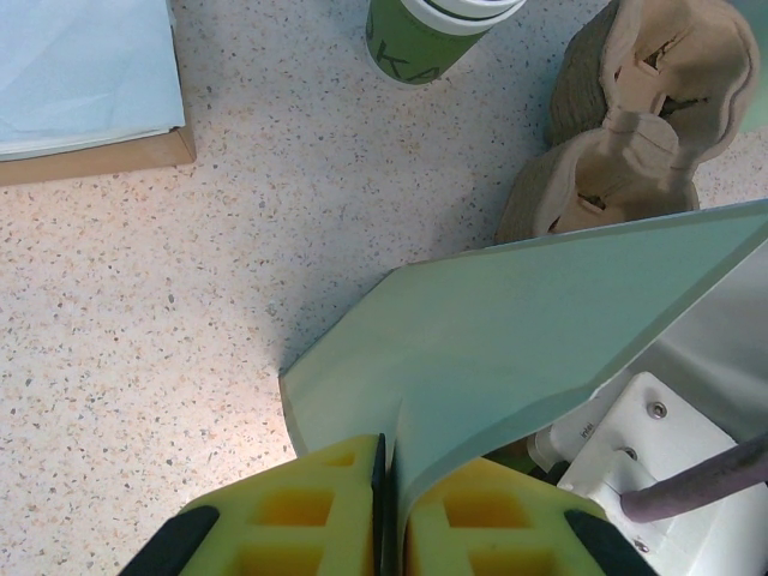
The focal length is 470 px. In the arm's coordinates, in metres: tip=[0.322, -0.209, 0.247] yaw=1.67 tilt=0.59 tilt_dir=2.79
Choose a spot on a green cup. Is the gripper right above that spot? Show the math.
Green cup: at (417, 39)
Going straight down, the gripper lands at: (298, 355)
Offset right in the image: about 0.059 m
Offset up in the image: about 0.186 m
Image right, in the arm's axes = (cos(yaw), sin(yaw)) = (cos(1.67), sin(1.67)) = (-0.099, 0.995)
Image up, in the arm's axes = (-sin(yaw), cos(yaw)) = (-0.995, -0.099)
Move = offset right * image right + offset up * image up = 0.059 * (-0.099, 0.995) + 0.186 * (-0.995, -0.099) = (-0.191, 0.040) m
Target = tip + move = (0.322, -0.209) + (-0.191, 0.040) = (0.131, -0.169) m
Length of the move = sqrt((-0.191)^2 + 0.040^2) = 0.195 m
Lined up (within 0.02 m)? 0.195 >= 0.02, so no
